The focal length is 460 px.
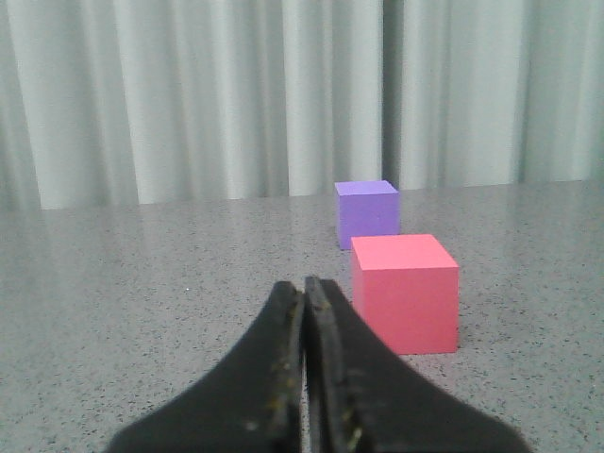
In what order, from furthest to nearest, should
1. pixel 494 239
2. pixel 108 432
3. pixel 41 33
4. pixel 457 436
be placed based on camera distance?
pixel 41 33 > pixel 494 239 > pixel 108 432 > pixel 457 436

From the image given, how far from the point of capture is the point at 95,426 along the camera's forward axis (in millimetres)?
252

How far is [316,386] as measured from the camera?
0.094 m

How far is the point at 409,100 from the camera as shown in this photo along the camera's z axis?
2.305 feet

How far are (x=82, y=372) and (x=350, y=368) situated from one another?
283 millimetres

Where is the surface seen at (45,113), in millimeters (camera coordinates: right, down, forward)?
(-372, -133, 676)

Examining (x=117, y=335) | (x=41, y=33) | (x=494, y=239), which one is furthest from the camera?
(x=41, y=33)

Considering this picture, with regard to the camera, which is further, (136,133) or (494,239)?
(136,133)

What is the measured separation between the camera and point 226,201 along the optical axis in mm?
711

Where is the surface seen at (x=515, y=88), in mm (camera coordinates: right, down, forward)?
(317, -174, 694)

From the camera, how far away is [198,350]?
1.044 ft

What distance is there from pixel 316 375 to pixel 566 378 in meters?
0.244

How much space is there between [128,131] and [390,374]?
0.710 meters

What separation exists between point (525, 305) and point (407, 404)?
0.338 metres

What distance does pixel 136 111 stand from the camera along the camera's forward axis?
2.242ft

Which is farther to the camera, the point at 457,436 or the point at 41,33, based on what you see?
the point at 41,33

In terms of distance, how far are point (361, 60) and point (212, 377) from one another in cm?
66.4

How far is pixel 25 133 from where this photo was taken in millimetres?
694

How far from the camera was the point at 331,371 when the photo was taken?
77 millimetres

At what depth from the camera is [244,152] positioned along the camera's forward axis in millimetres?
711

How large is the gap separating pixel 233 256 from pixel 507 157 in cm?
47.7

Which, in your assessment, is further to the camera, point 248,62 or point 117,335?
point 248,62

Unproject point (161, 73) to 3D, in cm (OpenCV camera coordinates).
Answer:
(-20.9, -19.6, 68.8)
